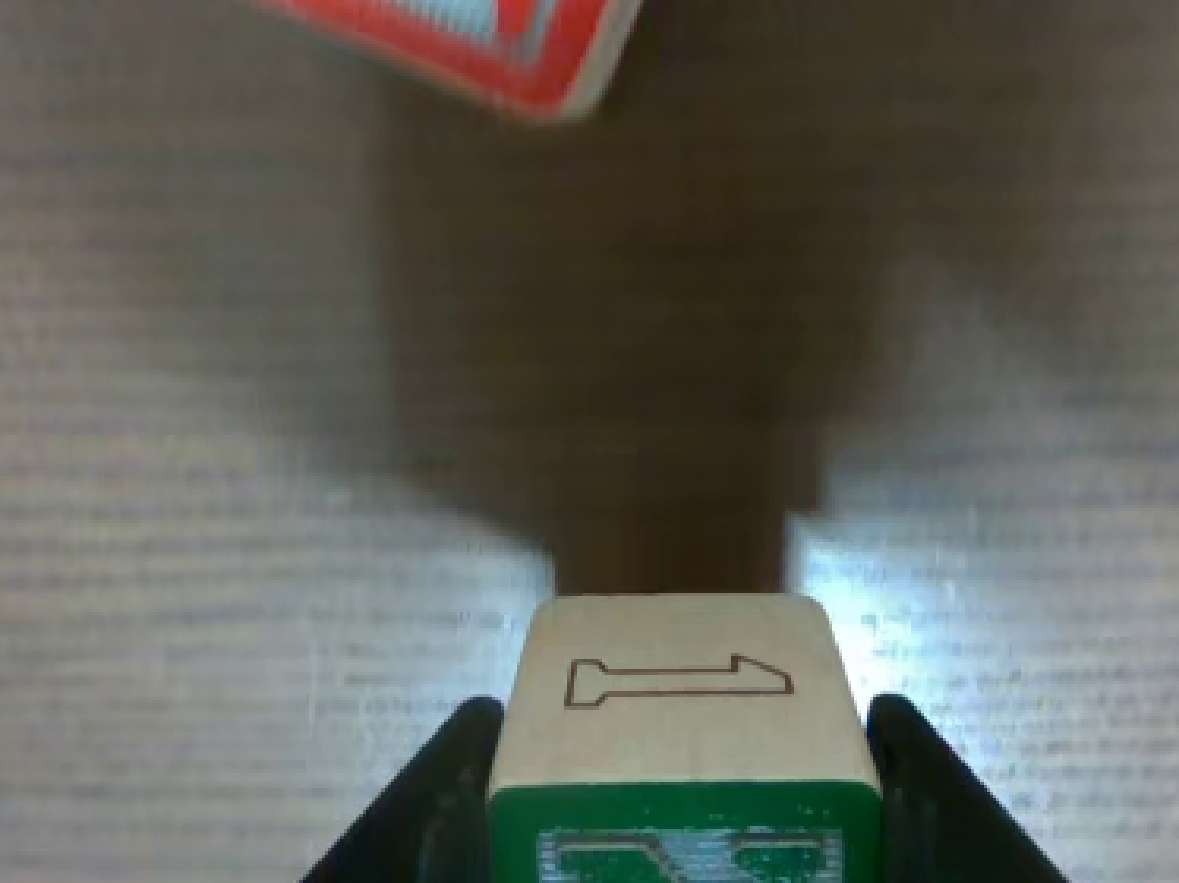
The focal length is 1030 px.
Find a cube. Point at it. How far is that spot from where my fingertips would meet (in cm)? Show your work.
Where the fingertips would meet: pixel (656, 760), depth ≈ 9.5 cm
Cube: pixel (682, 771), depth ≈ 7.5 cm
Ahead = object depth - fingertip depth = 7.5 - 9.5 = -2.0 cm
Right of the fingertips ≈ 0.2 cm
Down from the fingertips ≈ -0.6 cm
Distance = sqrt(ahead^2 + right^2 + down^2) = sqrt((-2.0)^2 + 0.2^2 + (-0.6)^2) = 2.1 cm
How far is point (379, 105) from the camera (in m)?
0.105
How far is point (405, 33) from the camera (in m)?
0.075
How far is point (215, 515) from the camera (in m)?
0.118
